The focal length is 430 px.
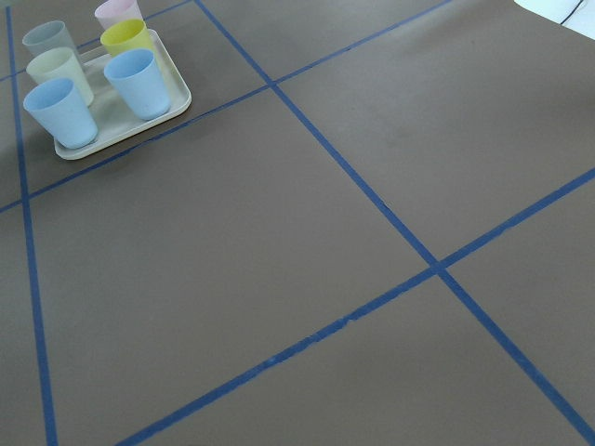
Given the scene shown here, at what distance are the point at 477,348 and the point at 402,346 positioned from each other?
6.3 cm

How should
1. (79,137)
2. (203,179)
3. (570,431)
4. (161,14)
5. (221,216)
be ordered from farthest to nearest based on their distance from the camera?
(161,14), (79,137), (203,179), (221,216), (570,431)

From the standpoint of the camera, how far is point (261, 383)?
0.389 metres

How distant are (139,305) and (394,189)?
31.2cm

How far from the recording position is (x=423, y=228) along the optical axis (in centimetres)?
45.7

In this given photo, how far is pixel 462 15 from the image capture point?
688 millimetres

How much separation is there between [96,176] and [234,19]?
417 millimetres

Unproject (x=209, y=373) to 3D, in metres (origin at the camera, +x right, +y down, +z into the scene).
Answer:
(-0.084, 0.143, 0.404)

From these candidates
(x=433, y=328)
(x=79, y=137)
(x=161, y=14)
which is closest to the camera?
(x=433, y=328)

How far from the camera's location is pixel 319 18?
30.20 inches

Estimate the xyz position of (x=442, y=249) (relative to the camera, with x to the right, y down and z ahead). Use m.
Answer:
(0.146, 0.028, 0.438)

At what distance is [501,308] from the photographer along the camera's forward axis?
1.279 feet

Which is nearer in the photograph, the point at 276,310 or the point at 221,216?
the point at 276,310

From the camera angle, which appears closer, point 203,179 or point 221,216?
point 221,216

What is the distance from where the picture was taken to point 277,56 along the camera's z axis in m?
0.716

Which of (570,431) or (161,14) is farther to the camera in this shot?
(161,14)

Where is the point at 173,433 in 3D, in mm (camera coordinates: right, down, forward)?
(-110, 186, 376)

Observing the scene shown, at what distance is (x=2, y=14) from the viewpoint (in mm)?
1074

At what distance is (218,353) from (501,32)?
0.603 meters

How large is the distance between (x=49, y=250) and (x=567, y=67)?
712 mm

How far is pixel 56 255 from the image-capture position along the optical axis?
0.533 metres

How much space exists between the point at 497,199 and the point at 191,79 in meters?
0.521

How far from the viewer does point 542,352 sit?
1.182 feet
